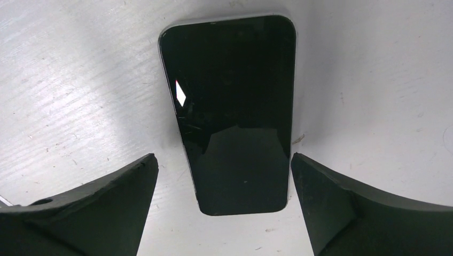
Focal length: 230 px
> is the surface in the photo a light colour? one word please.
yes
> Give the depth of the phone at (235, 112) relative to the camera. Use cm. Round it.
14
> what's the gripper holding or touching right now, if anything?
the gripper doesn't seem to be holding anything, its jaws are open on either side of the dark object's lower end.
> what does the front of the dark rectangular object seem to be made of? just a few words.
shiny black glass
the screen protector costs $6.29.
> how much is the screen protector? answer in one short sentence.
the screen protector costs $6.29.
